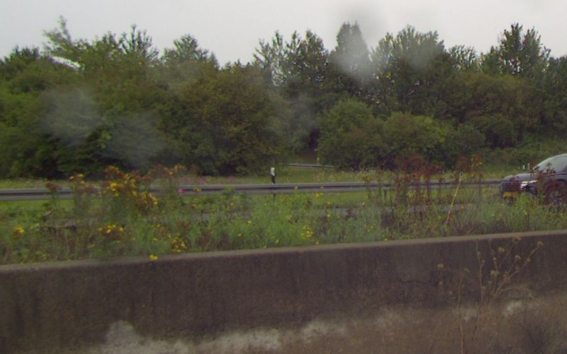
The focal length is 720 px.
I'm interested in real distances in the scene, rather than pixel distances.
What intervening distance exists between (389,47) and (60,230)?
6187 centimetres

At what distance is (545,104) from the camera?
59.7m

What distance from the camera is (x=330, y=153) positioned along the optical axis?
144 ft

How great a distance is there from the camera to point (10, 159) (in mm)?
33799

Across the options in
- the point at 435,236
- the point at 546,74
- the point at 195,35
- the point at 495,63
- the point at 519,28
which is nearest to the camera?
the point at 435,236

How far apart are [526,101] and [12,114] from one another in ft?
136

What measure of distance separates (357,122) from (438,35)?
1296 inches

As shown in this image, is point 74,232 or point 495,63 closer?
point 74,232

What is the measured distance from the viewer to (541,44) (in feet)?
219

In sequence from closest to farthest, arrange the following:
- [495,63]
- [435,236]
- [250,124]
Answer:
[435,236] < [250,124] < [495,63]

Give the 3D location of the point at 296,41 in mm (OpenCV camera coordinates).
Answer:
(1268, -12303, 67689)

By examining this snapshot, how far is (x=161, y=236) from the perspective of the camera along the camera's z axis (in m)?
4.48

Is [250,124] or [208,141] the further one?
[250,124]

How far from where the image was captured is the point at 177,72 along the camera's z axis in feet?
125

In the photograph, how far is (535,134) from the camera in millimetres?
61415

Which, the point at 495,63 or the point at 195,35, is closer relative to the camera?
the point at 495,63

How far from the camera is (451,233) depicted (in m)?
4.67

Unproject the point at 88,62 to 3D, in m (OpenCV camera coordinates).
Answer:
(-10.17, -5.85, 39.43)

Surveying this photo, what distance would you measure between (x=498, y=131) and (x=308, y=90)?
17.7 metres

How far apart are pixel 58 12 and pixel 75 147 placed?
28.8ft

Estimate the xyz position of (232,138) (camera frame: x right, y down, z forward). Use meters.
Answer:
(-2.49, -1.90, 36.97)

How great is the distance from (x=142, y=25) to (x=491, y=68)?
3701cm

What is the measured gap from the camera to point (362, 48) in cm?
6720
